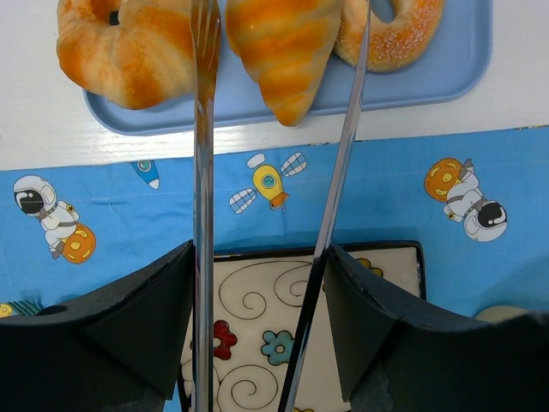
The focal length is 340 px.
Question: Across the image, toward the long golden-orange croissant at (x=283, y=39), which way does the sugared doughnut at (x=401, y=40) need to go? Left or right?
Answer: left

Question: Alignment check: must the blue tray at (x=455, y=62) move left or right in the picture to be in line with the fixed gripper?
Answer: left

